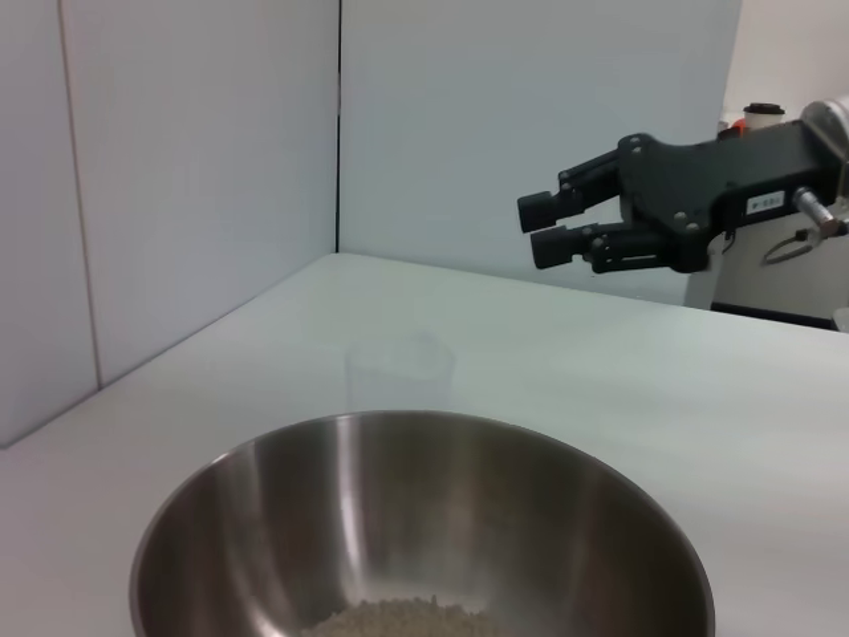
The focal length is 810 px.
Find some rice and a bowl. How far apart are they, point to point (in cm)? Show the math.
Rice: at (417, 617), depth ≈ 40.3 cm
Bowl: at (325, 516), depth ≈ 40.4 cm
Difference in the image plane ≈ 6.7 cm
Depth difference = 40.4 - 40.3 = 0.1 cm
Straight-line distance = sqrt(difference in the image plane^2 + depth difference^2) = sqrt(6.7^2 + 0.1^2) = 6.7 cm
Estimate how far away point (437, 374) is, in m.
0.655
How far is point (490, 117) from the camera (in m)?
0.856
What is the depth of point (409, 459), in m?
0.419
